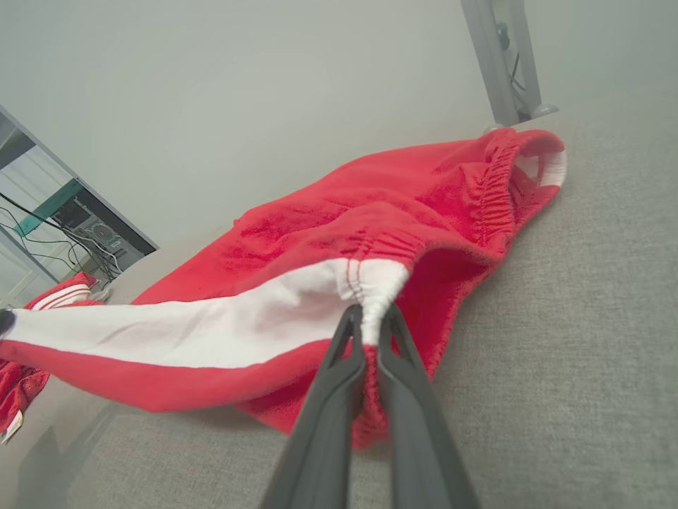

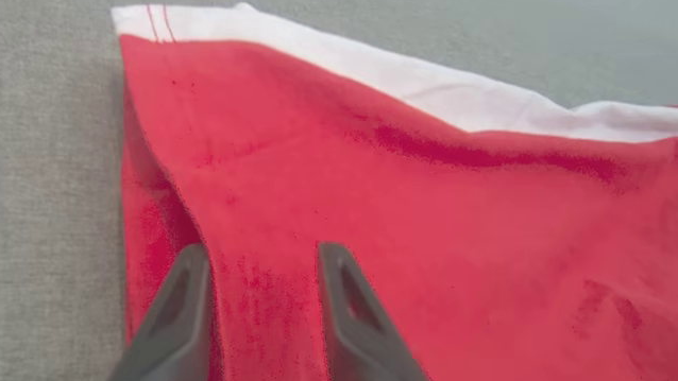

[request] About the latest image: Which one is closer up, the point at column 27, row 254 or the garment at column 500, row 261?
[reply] the point at column 27, row 254
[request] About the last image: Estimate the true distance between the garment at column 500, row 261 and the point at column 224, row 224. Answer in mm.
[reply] approx. 104 mm
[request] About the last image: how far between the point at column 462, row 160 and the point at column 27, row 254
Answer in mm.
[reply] approx. 161 mm
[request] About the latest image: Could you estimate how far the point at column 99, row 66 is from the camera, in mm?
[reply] approx. 179 mm
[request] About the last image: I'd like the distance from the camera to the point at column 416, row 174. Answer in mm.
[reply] approx. 206 mm
